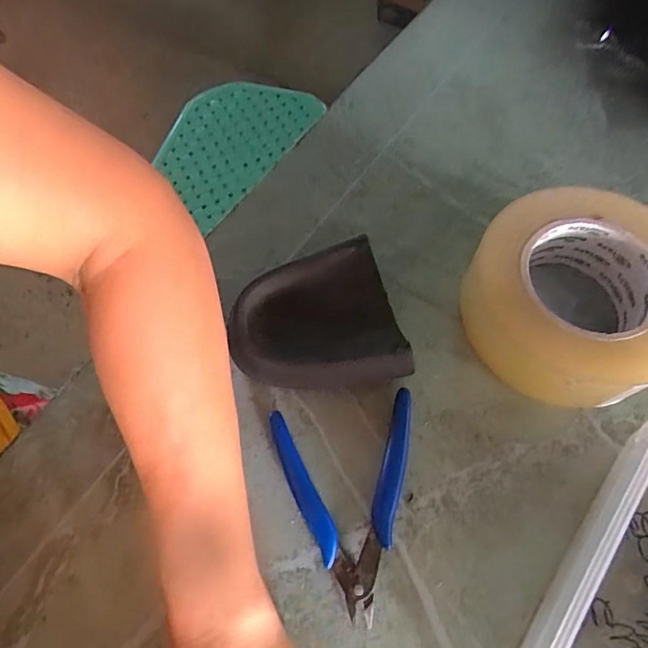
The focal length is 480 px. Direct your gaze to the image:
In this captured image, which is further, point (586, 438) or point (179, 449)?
point (586, 438)

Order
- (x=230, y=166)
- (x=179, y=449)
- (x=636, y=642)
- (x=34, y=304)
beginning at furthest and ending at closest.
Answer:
(x=34, y=304) → (x=230, y=166) → (x=636, y=642) → (x=179, y=449)

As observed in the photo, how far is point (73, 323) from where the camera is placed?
1.567 metres

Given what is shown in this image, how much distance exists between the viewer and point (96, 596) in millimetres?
267

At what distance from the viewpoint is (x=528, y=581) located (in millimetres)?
263

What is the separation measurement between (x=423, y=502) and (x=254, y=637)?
11.9cm

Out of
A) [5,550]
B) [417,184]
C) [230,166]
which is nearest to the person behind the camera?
[5,550]

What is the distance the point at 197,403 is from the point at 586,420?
23.9 centimetres

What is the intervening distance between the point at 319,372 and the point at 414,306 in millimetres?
95

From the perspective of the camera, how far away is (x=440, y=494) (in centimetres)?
28.6

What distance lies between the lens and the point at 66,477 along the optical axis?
0.977ft

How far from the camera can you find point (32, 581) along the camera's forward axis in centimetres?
27.4

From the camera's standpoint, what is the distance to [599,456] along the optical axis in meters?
0.290

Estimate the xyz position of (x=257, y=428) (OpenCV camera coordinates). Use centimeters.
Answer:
(-4.2, 6.7, 30.5)

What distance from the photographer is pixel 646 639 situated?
9.49 inches

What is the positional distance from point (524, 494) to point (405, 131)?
30.8 cm

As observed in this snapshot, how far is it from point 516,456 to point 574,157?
0.266 metres

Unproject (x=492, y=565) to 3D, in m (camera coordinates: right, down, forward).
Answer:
(0.095, 0.136, 0.268)

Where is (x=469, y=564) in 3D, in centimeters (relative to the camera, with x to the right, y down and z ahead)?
(8.3, 13.6, 26.9)

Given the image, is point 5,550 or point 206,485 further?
point 5,550

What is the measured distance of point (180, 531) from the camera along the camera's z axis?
22.0 centimetres

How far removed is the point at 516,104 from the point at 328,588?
1.340 ft

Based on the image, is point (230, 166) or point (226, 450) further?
point (230, 166)
